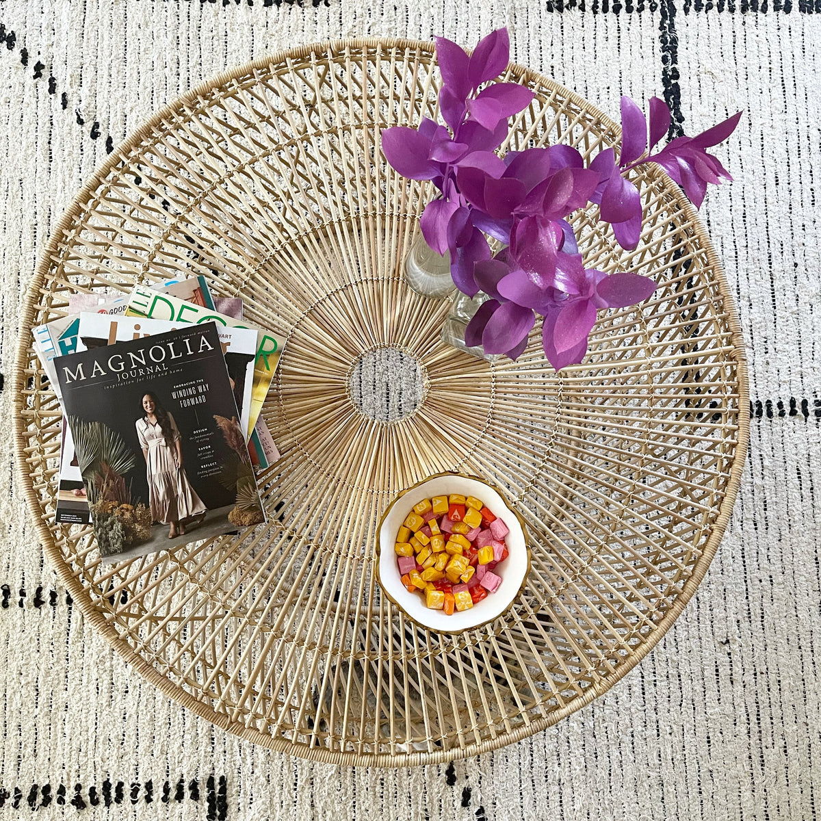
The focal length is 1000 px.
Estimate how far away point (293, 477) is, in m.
1.387
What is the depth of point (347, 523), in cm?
136.6
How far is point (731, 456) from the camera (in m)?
1.370
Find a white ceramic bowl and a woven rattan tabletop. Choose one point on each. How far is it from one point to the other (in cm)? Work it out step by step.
White ceramic bowl: pixel (505, 568), depth ~ 126.7 cm
Woven rattan tabletop: pixel (342, 464), depth ~ 138.7 cm
Difference in the image plane ~ 25.0 cm
Depth difference = 138.7 - 126.7 = 12.0 cm
Straight-line distance = sqrt(difference in the image plane**2 + depth difference**2) = sqrt(25.0**2 + 12.0**2) = 27.7 cm
